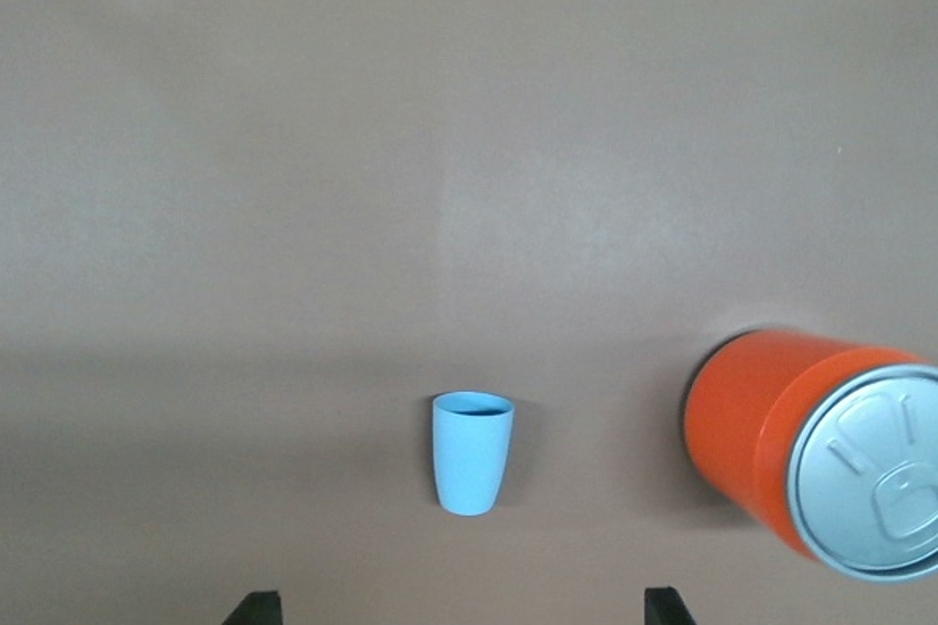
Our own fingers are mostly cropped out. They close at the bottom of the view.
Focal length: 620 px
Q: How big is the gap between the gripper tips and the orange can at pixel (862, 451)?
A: 0.380 metres.
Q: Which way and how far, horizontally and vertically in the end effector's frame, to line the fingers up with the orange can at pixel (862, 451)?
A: 0.268 metres to the right, then 0.026 metres down.
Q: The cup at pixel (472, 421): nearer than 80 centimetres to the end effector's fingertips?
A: Yes.
